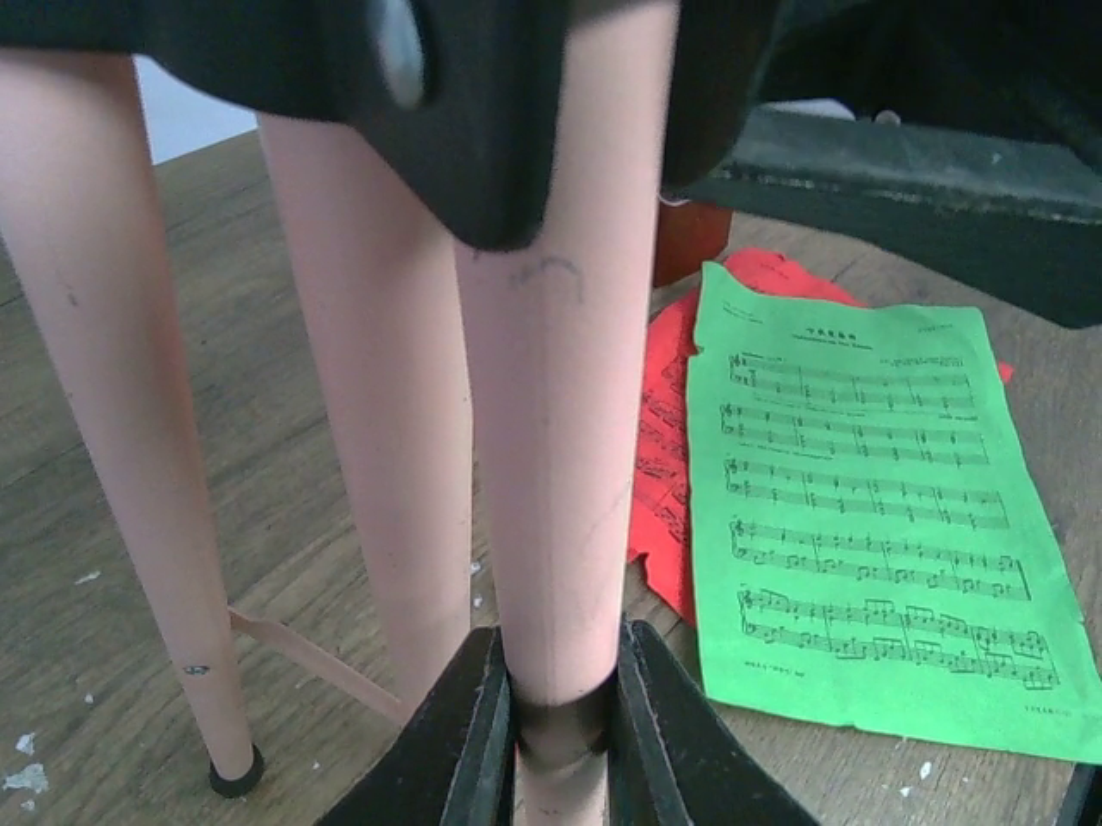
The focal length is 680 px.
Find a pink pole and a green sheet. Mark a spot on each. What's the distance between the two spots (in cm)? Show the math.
Pink pole: pixel (553, 310), depth ≈ 5.0 cm
Green sheet: pixel (885, 592), depth ≈ 35.3 cm
Gap across the image ≈ 20.0 cm
Depth gap = 35.3 - 5.0 = 30.3 cm
Total distance = sqrt(gap across the image^2 + depth gap^2) = sqrt(20.0^2 + 30.3^2) = 36.3 cm
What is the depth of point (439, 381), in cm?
8.5
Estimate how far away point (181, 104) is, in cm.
52.2
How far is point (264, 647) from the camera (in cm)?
30.8
